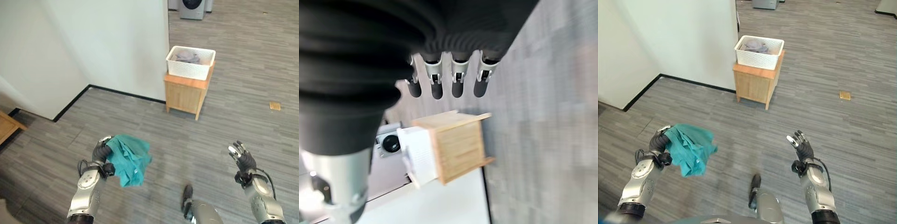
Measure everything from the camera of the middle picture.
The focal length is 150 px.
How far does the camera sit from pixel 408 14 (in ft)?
0.171

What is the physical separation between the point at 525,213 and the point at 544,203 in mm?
180

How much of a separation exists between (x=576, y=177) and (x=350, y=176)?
0.826 m

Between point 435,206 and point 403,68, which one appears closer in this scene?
point 403,68

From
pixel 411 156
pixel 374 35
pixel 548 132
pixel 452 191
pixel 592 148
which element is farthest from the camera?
pixel 452 191

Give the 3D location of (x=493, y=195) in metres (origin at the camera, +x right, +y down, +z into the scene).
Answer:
(0.385, 0.561, 1.084)

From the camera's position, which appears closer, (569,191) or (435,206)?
(569,191)

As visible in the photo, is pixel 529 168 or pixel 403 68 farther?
pixel 529 168

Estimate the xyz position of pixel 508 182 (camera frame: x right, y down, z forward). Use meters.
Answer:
(0.421, 0.399, 0.935)

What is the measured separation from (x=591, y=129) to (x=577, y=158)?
0.134 meters

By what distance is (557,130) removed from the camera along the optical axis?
62.6 centimetres

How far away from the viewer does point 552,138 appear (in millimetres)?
650

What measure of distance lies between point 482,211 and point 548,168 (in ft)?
2.167

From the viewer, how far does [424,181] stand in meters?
0.854

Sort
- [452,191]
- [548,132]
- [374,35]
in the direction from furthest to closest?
[452,191]
[548,132]
[374,35]

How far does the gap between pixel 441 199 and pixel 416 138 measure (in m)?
0.459

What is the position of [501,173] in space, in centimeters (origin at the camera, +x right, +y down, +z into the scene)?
(39.0, 35.4, 96.7)

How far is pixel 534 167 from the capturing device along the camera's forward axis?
76.0cm

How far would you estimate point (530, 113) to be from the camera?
71.2cm

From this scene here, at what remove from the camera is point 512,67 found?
0.741 metres

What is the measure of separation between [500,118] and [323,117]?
0.910m

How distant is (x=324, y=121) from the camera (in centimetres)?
5.2

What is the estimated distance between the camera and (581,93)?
53.1cm
